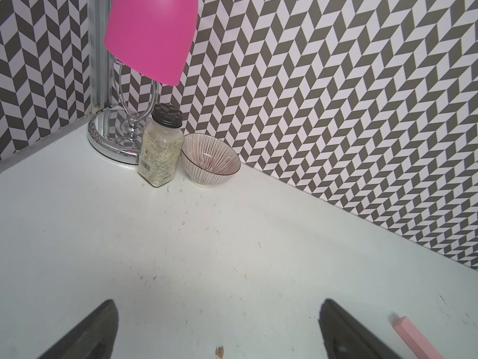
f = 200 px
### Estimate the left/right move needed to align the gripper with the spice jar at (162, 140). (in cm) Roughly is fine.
7 centimetres to the left

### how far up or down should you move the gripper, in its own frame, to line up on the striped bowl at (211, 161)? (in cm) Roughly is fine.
4 centimetres down

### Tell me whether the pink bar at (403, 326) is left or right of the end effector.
right

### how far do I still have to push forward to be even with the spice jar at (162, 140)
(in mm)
about 229 millimetres

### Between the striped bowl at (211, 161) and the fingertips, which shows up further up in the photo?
the striped bowl at (211, 161)

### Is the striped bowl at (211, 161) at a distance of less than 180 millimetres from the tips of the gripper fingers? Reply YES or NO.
NO

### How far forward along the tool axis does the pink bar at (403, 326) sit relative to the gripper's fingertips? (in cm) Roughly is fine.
about 14 centimetres

